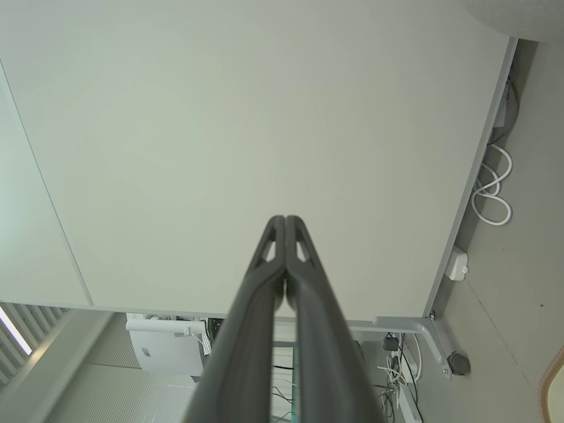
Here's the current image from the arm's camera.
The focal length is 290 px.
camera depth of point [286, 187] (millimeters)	774
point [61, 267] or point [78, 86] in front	point [78, 86]
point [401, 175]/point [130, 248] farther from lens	point [130, 248]
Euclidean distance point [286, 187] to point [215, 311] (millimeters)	550
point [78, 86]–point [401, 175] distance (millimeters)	822
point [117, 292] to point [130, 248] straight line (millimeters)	218
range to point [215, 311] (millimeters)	1023
